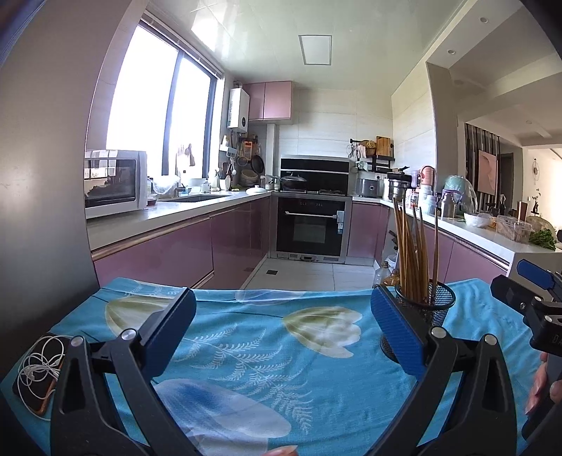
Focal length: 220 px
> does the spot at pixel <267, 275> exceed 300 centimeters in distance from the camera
No.
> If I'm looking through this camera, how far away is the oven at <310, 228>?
246 centimeters.
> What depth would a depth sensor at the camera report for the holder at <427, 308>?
19 centimeters.
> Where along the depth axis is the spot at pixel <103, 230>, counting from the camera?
47 centimeters.
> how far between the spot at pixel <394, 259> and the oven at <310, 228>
102 centimeters.
